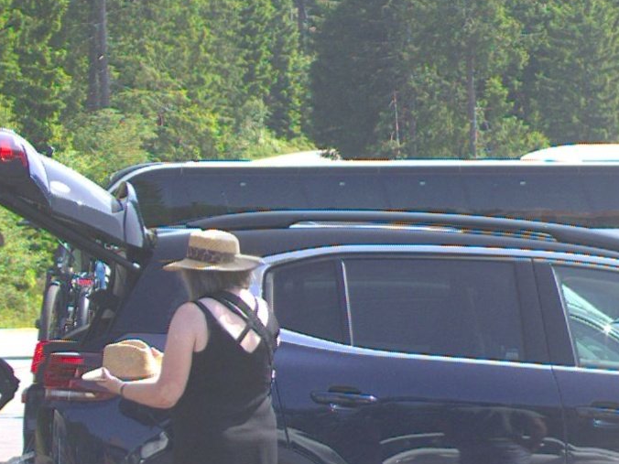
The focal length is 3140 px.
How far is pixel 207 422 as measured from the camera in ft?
34.6

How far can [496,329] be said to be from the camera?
1237 cm

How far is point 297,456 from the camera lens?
418 inches

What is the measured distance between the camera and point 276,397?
34.7ft

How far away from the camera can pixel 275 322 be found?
10474mm

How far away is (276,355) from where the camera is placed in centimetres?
1054

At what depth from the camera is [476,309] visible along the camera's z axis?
12536 mm

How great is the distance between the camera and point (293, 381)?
10638 millimetres

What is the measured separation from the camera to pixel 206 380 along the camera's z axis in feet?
34.5
